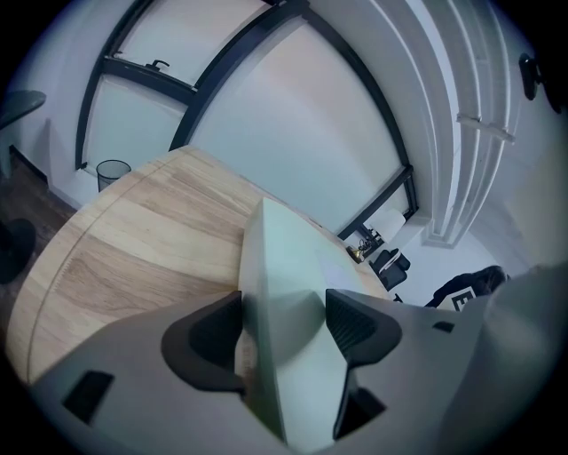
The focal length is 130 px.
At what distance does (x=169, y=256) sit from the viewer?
0.420ft

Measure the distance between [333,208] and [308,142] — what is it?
0.632m

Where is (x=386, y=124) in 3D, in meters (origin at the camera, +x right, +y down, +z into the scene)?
(0.835, -0.842, 0.773)

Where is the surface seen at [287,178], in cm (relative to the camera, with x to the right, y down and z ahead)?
(2.8, -35.9, 93.3)

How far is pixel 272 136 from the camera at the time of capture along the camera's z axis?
736 mm

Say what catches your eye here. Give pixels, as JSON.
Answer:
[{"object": "folder", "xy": [282, 302]}]

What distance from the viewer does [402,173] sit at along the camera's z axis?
1.052 metres

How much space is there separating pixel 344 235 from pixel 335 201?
456 mm

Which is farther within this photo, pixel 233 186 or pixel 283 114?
pixel 283 114

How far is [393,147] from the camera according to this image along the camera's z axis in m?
0.906

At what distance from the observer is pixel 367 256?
1846 millimetres

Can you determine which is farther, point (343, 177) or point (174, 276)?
point (343, 177)

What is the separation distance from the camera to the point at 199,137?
2.092 feet

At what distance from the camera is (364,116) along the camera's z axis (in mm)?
727

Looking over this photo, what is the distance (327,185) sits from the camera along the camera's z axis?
3.407 ft

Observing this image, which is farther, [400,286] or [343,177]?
[400,286]

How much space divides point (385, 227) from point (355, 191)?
2.047 ft

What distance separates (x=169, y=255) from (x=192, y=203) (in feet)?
0.380
